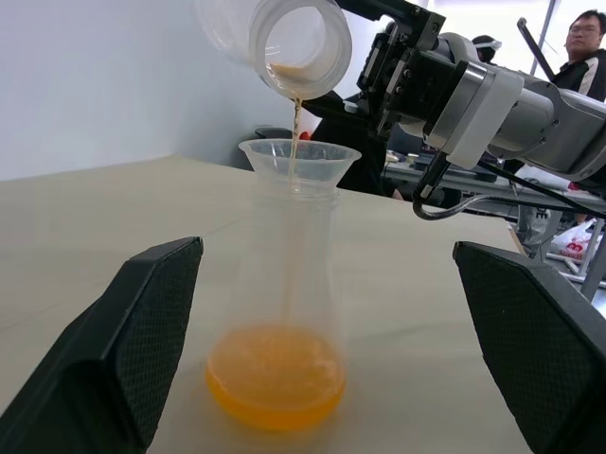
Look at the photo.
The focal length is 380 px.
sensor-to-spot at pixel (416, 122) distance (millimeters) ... 208
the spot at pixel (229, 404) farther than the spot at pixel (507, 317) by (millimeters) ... 139
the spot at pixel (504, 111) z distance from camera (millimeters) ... 191
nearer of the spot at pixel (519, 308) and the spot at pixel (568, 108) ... spot at pixel (519, 308)
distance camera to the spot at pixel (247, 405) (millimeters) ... 209
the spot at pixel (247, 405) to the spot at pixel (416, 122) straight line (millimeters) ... 185
